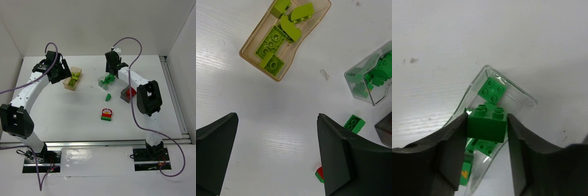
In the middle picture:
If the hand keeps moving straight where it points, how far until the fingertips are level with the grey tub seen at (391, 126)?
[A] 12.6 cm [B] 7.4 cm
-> [A] 12.6 cm
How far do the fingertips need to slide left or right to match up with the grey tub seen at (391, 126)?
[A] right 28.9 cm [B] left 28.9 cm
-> [A] right 28.9 cm
